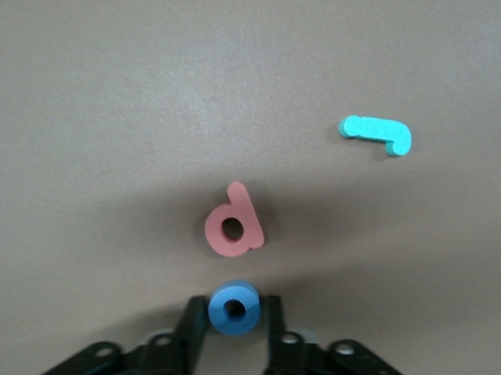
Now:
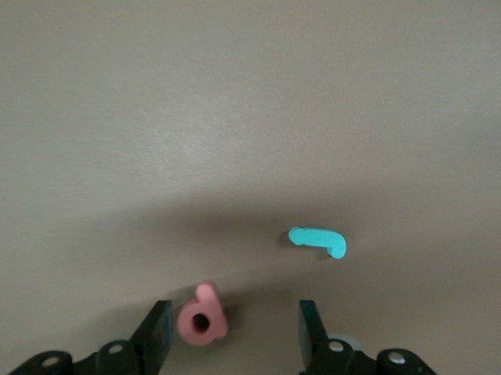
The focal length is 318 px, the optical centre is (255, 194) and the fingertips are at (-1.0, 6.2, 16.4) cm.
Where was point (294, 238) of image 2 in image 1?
[347, 128]
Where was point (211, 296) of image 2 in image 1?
[244, 197]
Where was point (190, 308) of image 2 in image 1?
[220, 210]
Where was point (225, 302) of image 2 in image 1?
[260, 209]
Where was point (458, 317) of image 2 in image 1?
out of view
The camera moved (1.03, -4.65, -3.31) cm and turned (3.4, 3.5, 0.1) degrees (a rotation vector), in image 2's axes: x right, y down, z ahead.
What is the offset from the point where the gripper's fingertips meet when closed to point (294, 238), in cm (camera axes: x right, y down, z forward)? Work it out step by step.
Same point in image 1: (347, 128)
Lens distortion: small
Without the rotation = (347, 128) rotated by (-3.4, -3.5, -0.1) degrees = (325, 148)
Parallax in y = 148 − 238 = -90 px
Pixels from centre = 148 − 194 = -46 px
Depth = (focal length × move down − pixels from centre × move ahead) / parallax = (318 × (-4.65) − (-46) × (-3.31)) / (-90) = (-1478.7 − 152.26) / (-90) = -1630.96 / (-90) = 18.1 cm
Right of the camera = (x − centre x) × depth / focal length = (294 − 255) × 18.1 / 318 = 2.2 cm
Down from the camera = (y − centre y) × depth / focal length = (238 − 194) × 18.1 / 318 = 2.5 cm
Offset = (right, down, depth) − fingertips = (2.2, 2.5, 18.1) − (-1.0, 6.2, 16.4) = (3.2, -3.7, 1.7) cm
Between the fingers? no
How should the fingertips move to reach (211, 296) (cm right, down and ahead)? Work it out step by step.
Same point in image 1: (244, 197)
Lens distortion: small
Without the rotation = (244, 197) rotated by (-3.4, -3.5, -0.1) degrees = (224, 216)
Parallax in y = 216 − 296 = -80 px
Pixels from centre = 216 − 194 = 22 px
Depth = (focal length × move down − pixels from centre × move ahead) / parallax = (318 × (-4.65) − 22 × (-3.31)) / (-80) = (-1478.7 − (-72.82)) / (-80) = -1405.88 / (-80) = 17.6 cm
Right of the camera = (x − centre x) × depth / focal length = (211 − 255) × 17.6 / 318 = -2.4 cm
Down from the camera = (y − centre y) × depth / focal length = (296 − 194) × 17.6 / 318 = 5.6 cm
Offset = (right, down, depth) − fingertips = (-2.4, 5.6, 17.6) − (-1.0, 6.2, 16.4) = (-1.4, -0.6, 1.2) cm
Between the fingers? maybe
